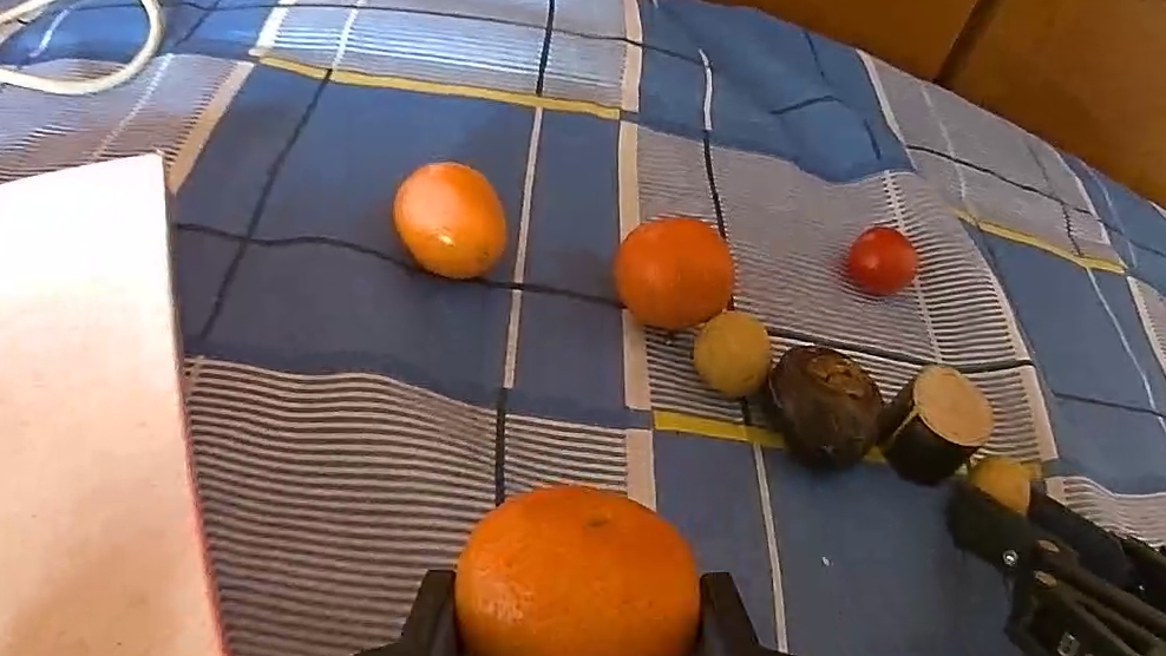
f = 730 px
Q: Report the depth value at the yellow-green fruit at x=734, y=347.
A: about 0.221 m
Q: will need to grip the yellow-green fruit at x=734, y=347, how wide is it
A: about 0.024 m
